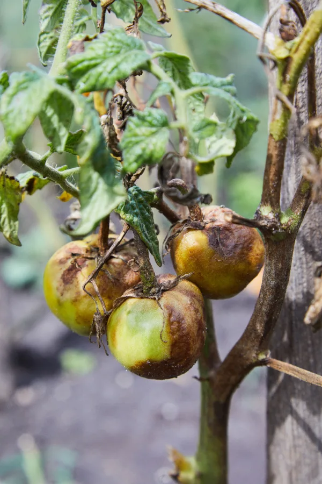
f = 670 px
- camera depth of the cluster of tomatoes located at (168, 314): 36 cm
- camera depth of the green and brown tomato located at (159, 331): 36 cm
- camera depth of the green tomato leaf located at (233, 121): 32 cm
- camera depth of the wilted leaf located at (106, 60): 30 cm
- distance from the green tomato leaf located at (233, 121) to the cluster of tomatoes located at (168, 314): 11 cm
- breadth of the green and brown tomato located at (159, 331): 6 cm
